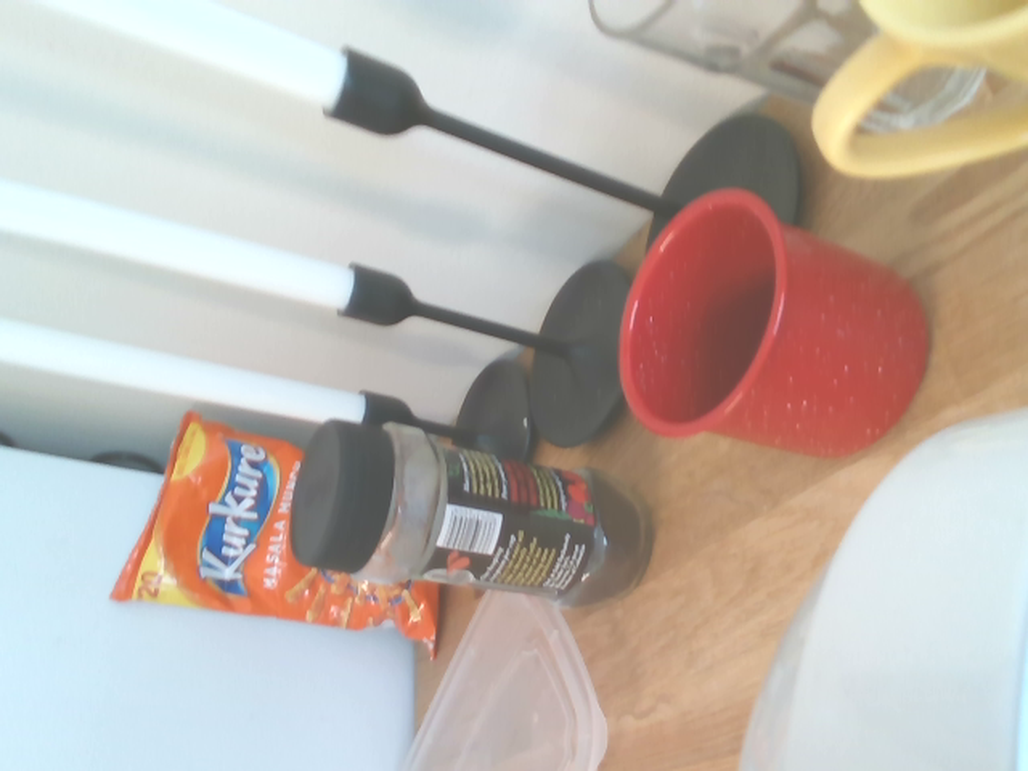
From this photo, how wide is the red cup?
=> 6.9cm wide.
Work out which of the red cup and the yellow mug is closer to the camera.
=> Should be the yellow mug.
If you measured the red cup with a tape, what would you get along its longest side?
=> Around 10.4cm, longest side.
